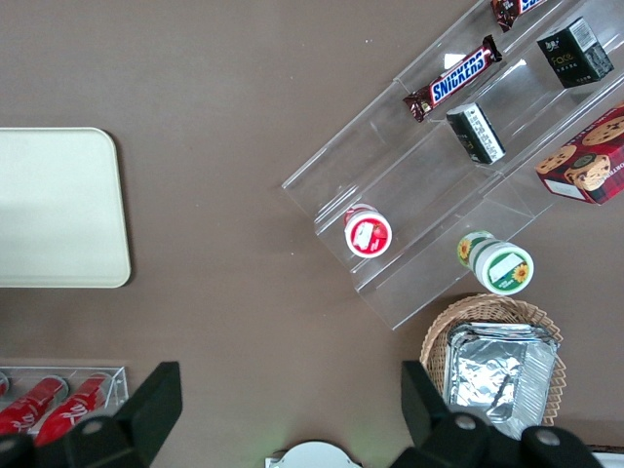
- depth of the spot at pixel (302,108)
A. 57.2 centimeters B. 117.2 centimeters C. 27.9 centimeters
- A
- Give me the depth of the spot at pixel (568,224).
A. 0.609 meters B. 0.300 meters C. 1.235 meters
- A
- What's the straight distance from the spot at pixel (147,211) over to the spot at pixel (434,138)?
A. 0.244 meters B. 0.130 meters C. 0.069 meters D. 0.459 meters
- D
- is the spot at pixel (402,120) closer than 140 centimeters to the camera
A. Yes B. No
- A
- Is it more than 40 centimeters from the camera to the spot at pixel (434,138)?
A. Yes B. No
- A
